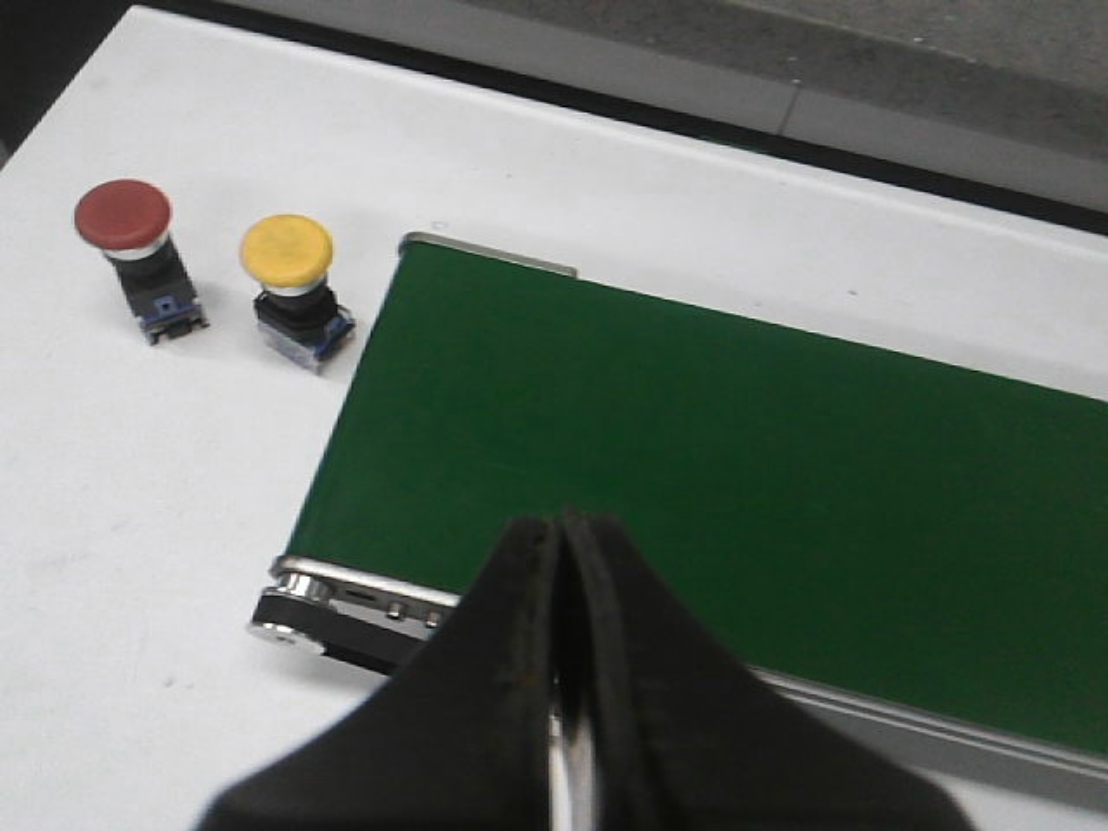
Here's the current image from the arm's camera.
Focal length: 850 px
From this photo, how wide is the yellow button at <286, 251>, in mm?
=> Around 37 millimetres
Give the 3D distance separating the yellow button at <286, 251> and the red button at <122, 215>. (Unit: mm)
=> Around 70 millimetres
